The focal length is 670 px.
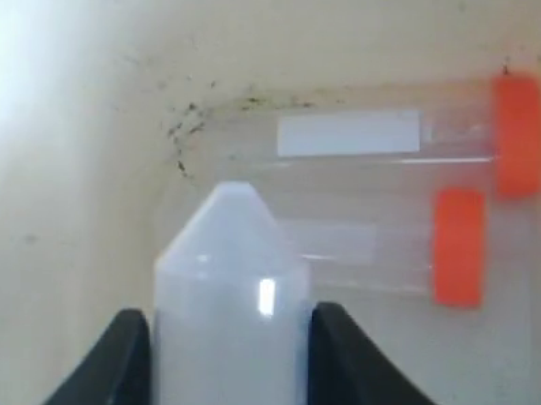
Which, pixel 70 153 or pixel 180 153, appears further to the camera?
pixel 180 153

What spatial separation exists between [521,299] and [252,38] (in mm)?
118

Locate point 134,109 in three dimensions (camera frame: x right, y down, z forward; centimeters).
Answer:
(-4.2, -2.9, 20.4)

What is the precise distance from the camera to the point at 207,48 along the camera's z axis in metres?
0.194

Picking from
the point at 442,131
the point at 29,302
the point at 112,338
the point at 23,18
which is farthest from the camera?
the point at 442,131

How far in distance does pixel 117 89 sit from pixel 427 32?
8.7 cm

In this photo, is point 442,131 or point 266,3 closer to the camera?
point 266,3

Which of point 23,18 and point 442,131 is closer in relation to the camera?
point 23,18

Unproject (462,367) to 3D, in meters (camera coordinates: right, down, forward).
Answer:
(0.061, 0.052, 0.222)

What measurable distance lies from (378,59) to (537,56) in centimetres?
4.3

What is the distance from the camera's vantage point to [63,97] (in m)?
0.174

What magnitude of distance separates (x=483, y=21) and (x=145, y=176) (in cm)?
12.0

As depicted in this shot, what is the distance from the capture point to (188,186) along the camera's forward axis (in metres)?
0.247

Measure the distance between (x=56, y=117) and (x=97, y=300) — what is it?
66 mm

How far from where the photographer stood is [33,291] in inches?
7.15

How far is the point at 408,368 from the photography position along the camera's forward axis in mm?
225

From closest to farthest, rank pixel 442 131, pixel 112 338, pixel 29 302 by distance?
pixel 112 338
pixel 29 302
pixel 442 131

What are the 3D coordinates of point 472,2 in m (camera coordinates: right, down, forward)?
(0.049, -0.049, 0.165)

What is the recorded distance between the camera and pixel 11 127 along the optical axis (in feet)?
0.532

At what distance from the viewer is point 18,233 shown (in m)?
0.173

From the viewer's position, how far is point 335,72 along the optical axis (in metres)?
0.211

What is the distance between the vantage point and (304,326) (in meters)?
0.123

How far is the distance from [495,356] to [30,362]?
0.141 metres
